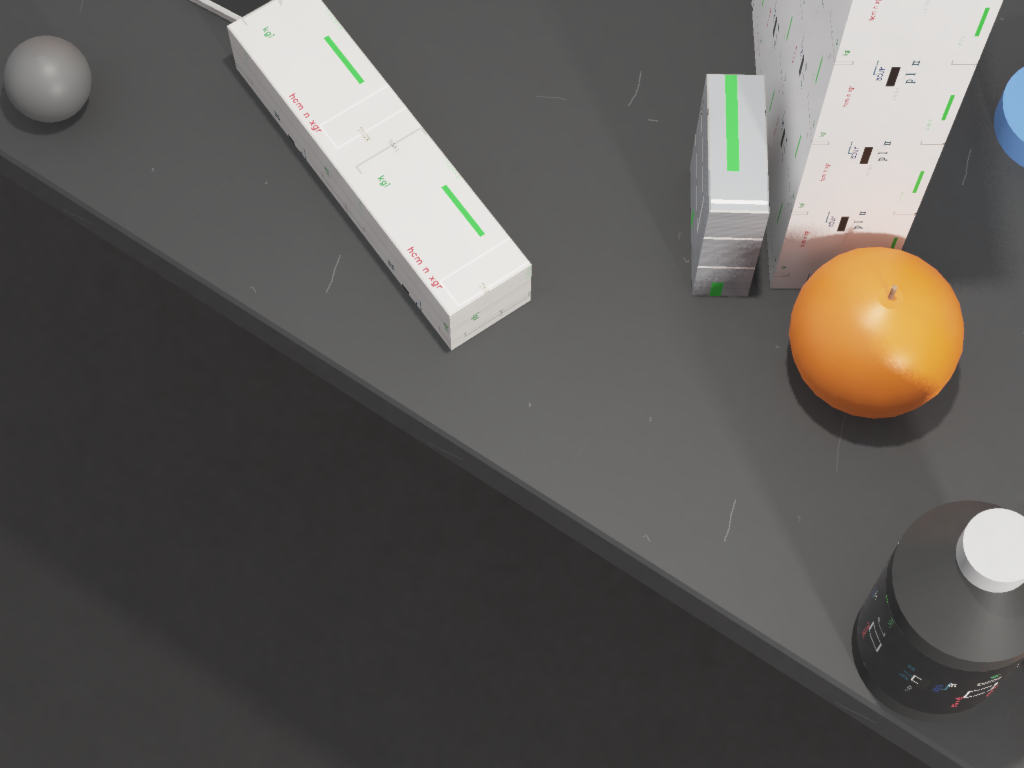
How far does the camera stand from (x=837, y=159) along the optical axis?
2.753 feet

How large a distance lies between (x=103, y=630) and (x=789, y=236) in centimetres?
82.3

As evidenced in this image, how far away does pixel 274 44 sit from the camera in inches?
37.87

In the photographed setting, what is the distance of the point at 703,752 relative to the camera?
59.21 inches

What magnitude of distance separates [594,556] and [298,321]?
2.185 feet

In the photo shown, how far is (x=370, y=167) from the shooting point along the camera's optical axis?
0.934 m

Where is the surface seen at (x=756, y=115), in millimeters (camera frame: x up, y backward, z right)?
(123, -894, 112)

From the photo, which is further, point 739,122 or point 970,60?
point 739,122

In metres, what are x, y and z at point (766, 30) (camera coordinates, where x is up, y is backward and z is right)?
(0.175, -0.964, 0.126)

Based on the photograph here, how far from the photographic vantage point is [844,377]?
0.877 metres

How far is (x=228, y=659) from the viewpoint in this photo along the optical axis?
153.1cm

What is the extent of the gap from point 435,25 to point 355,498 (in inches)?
25.27

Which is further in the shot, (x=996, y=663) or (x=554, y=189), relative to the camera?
(x=554, y=189)

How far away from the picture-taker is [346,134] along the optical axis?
3.090ft

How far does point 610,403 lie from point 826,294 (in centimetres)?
11.8

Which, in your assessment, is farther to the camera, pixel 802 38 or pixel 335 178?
pixel 335 178

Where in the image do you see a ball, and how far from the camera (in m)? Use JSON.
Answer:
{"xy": [47, 78], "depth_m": 0.954}

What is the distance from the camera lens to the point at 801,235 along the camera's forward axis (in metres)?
0.903
